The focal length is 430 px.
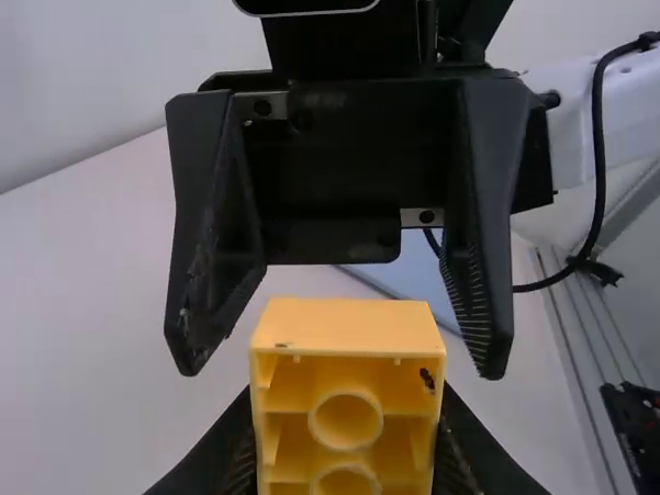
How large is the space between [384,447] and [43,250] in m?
0.402

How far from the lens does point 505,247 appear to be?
0.090m

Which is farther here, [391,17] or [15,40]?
[15,40]

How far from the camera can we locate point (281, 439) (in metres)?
0.073

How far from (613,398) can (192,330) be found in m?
0.592

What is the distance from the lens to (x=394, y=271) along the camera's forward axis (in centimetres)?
57.7

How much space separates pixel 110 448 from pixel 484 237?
0.958 feet

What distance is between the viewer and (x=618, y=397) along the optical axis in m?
0.516

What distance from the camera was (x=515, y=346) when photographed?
0.584 metres

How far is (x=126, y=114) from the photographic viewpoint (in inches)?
21.95

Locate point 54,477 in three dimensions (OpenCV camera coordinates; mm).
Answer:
(-164, 137, 258)

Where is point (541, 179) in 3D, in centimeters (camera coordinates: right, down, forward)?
(10.9, -3.5, 21.6)

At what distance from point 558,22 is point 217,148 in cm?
74.1

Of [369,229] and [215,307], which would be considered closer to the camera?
[215,307]

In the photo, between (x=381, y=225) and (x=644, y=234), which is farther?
(x=644, y=234)

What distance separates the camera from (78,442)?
277 millimetres

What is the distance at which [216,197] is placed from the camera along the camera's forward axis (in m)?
0.105

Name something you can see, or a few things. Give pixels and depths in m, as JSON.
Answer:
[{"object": "yellow block", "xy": [348, 341], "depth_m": 0.067}]
